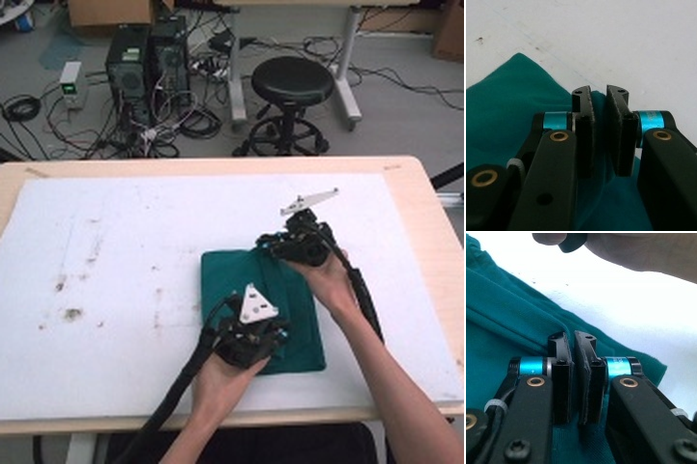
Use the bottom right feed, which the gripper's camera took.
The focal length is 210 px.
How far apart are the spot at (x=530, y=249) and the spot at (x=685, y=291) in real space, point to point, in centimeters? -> My estimate is 18.6 cm.
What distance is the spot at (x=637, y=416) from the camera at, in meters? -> It's roughly 0.060 m from the lens.
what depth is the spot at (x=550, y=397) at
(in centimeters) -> The spot at (x=550, y=397) sits about 6.4 cm away.
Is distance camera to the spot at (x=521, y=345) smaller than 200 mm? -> yes
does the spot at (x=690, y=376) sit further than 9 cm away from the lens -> yes
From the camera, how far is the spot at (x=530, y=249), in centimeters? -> 24.2 cm or so.
